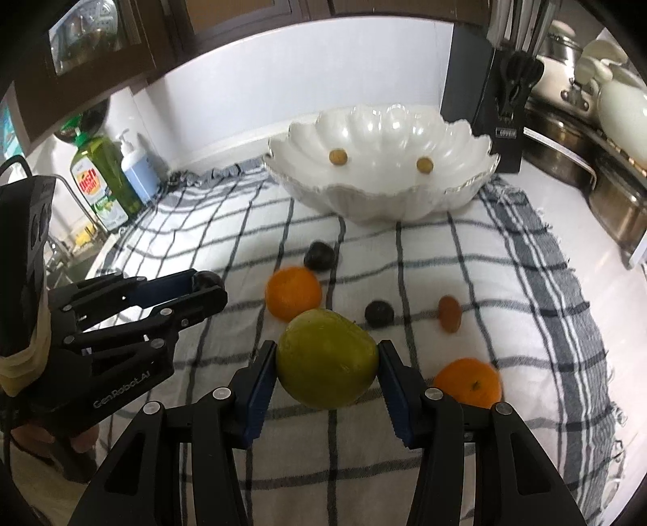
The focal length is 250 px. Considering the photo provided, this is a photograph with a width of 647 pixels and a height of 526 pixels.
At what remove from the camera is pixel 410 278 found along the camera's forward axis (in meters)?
0.207

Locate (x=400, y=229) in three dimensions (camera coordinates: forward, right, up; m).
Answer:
(0.245, 0.076, 0.050)

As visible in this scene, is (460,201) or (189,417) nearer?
(189,417)

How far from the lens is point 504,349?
5.89 inches

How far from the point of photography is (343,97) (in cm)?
36.9

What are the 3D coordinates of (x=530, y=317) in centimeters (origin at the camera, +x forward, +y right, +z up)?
(15.8, 17.3, -3.3)

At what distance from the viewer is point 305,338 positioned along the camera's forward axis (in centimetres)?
10.4

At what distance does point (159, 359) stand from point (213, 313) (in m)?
0.067

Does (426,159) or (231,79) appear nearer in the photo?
(426,159)

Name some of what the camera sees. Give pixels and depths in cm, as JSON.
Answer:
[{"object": "green fruit", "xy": [326, 358], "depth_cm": 9.9}, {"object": "knife block", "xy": [491, 93], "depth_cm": 20.4}]

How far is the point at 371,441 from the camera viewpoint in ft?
0.439

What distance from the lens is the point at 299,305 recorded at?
18.0 cm

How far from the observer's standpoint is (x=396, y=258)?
0.730 feet

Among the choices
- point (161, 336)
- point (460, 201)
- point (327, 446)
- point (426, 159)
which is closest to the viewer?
point (161, 336)

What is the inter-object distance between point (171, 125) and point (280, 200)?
32.7 cm

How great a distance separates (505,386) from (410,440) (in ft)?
0.412

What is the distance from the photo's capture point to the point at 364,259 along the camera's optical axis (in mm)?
228

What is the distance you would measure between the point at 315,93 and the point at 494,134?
309 mm
